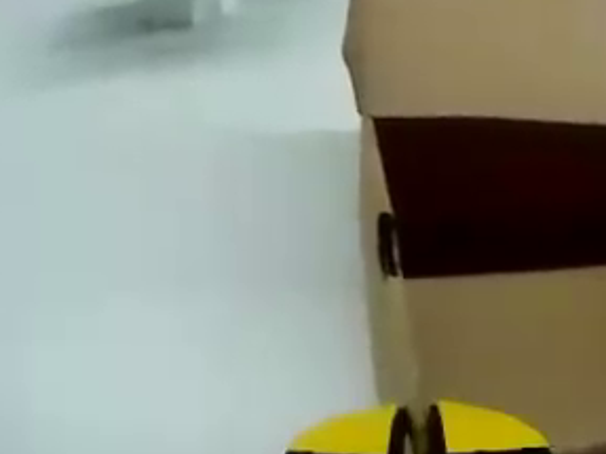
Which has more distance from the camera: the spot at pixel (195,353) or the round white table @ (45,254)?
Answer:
round white table @ (45,254)
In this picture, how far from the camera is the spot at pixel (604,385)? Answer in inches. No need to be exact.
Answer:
7
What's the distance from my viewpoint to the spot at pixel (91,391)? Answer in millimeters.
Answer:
210
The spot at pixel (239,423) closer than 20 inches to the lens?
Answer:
Yes
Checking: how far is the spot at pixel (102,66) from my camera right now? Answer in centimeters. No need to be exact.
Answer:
45
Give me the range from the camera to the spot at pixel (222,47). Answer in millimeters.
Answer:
461
